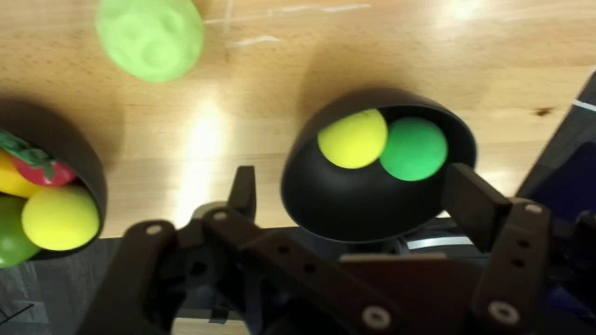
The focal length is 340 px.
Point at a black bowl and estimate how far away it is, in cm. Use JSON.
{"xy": [363, 205], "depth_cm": 37.1}
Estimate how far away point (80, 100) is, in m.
0.296
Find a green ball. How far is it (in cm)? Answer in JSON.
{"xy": [413, 149], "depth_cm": 29.5}
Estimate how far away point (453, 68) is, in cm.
30.3
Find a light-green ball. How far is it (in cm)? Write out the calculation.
Position in the image: (151, 39)
Endpoints: (99, 41), (203, 41)
Size in pixels = 203 - 99 = 104 px
Actual size ≈ 6.4 cm
Depth = focal length × actual size / size in pixels = 340 × 6.4 / 104 = 20.9 cm
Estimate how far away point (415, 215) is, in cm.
36.0
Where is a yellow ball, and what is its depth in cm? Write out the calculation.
Position in the image: (353, 140)
Endpoints: (324, 157), (386, 126)
Size in pixels = √((386 - 324)² + (157 - 126)²) = 69 px
Actual size ≈ 6.0 cm
Depth = focal length × actual size / size in pixels = 340 × 6.0 / 69 = 29.6 cm
